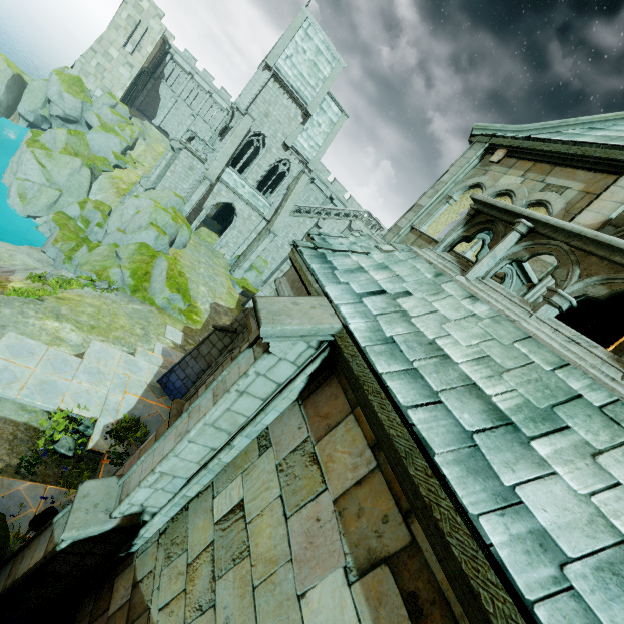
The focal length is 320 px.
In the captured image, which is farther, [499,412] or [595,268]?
[595,268]

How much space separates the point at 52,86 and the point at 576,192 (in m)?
54.2

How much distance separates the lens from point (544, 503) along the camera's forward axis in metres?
2.06

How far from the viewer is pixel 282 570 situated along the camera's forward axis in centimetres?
316

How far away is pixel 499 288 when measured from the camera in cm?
412

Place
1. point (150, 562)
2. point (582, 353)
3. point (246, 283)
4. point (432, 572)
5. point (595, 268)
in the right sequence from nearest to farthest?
1. point (432, 572)
2. point (582, 353)
3. point (595, 268)
4. point (150, 562)
5. point (246, 283)

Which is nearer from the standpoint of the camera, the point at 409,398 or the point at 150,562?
the point at 409,398

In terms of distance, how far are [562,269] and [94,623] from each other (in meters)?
8.28

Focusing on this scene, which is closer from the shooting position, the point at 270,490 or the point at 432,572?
the point at 432,572

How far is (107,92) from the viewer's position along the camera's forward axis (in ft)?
134

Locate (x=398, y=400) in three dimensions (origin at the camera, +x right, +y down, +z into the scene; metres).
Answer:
(0.74, 0.76, 2.78)

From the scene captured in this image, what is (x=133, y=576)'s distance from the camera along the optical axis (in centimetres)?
486

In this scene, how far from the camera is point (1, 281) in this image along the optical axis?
543 inches

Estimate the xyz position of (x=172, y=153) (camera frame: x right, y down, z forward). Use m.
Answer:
(-12.34, -14.01, 28.23)

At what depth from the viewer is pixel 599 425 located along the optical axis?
2.48m

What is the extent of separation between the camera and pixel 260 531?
360 cm

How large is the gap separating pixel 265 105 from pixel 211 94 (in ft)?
119

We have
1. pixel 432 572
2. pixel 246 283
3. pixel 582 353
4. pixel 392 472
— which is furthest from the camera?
pixel 246 283

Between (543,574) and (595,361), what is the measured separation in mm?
2111

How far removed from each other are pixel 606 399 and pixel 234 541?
4.04 m

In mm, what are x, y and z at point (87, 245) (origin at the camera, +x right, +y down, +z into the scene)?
(-15537, -4574, 22042)

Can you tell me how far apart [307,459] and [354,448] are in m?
0.65

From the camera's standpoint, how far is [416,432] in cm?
252
